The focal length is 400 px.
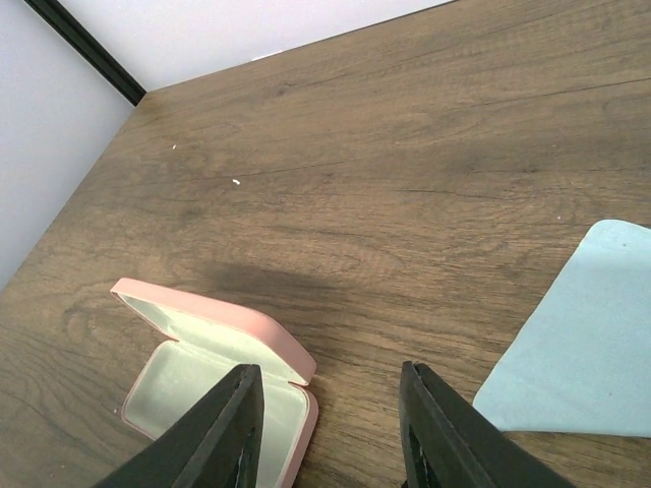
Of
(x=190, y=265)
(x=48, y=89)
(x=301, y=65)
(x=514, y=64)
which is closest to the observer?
(x=514, y=64)

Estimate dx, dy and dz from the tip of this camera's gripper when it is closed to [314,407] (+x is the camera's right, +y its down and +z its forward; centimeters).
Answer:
(-0.7, 6.7, 15.0)

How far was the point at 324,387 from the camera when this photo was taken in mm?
258

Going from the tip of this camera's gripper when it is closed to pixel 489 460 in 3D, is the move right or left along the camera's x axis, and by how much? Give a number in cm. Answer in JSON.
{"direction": "right", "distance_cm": 2.2}

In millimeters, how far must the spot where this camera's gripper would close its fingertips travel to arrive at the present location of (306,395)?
160

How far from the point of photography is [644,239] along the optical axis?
0.705 ft

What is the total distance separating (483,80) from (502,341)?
0.765 ft

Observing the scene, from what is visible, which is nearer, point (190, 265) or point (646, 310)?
point (646, 310)

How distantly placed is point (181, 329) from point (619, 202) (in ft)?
1.026

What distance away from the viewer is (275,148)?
1.436ft

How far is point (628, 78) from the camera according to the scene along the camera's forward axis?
0.275 m

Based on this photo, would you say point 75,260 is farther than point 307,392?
Yes

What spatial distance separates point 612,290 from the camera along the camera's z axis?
0.209 metres

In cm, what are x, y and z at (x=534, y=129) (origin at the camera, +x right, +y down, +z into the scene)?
(15.5, -8.4, 28.9)

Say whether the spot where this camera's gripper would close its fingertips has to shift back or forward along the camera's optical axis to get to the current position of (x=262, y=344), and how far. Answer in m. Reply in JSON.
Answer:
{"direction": "forward", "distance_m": 0.111}

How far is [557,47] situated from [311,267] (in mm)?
271

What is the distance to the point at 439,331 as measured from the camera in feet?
0.796

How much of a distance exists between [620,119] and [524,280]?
0.133 meters

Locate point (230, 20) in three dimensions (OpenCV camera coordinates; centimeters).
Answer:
(-13.6, -32.7, 57.6)

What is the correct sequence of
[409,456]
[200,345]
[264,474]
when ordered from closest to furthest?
[409,456], [264,474], [200,345]

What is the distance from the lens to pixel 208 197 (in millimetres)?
449

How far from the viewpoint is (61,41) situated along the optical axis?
687mm

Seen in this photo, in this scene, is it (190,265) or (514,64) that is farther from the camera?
(190,265)

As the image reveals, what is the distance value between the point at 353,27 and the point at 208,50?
257mm

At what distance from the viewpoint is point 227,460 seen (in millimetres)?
72

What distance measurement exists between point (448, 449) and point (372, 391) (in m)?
0.186

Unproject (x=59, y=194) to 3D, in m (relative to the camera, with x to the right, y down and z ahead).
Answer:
(-0.464, -0.087, 0.691)
